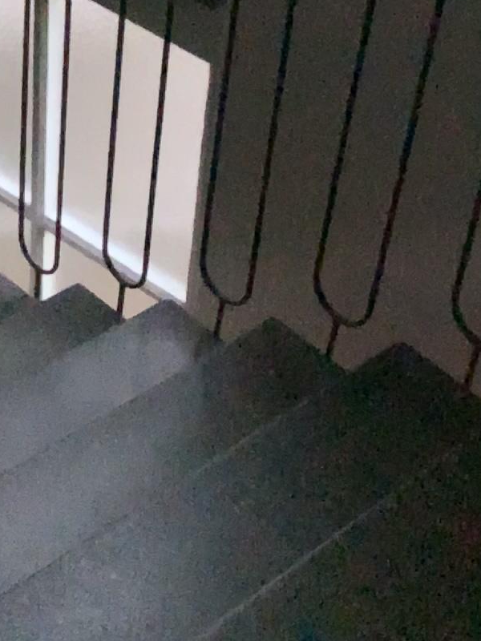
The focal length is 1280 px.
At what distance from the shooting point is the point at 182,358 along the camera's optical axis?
259 centimetres

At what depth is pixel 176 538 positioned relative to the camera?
1941mm

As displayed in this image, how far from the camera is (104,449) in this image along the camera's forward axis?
7.48 feet

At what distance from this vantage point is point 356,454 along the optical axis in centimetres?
205

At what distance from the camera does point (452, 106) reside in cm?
236

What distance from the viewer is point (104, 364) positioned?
8.69 feet

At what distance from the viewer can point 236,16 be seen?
2713 millimetres

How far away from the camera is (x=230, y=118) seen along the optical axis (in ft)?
9.35

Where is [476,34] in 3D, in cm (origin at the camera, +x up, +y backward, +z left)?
(52, -228, -43)

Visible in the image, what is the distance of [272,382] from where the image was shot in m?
2.38
